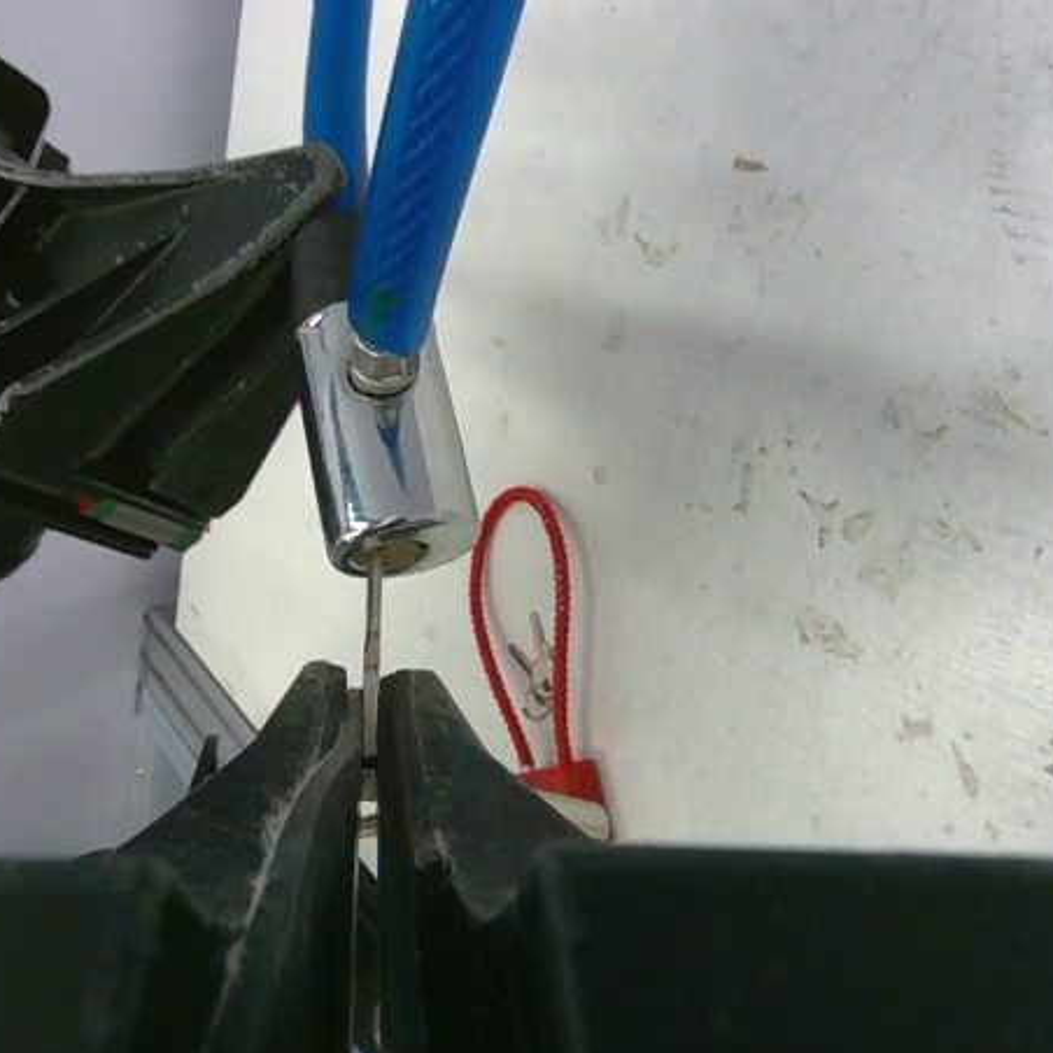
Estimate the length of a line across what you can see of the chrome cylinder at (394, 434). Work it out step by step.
True size ≈ 2.3 cm
Opposite edges: (311, 450), (455, 423)
Apparent size = √((455 - 311)² + (450 - 423)²) = 147 px
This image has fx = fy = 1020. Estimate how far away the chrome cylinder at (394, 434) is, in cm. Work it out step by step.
Depth = focal length · true size / apparent size = 1020 · 2.3 / 147 = 16.0 cm
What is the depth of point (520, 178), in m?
0.386
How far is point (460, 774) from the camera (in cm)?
9.7
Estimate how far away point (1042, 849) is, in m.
0.240
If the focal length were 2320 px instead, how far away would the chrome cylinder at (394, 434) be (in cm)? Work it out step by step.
Depth = focal length · true size / apparent size = 2320 · 2.3 / 147 = 36.3 cm
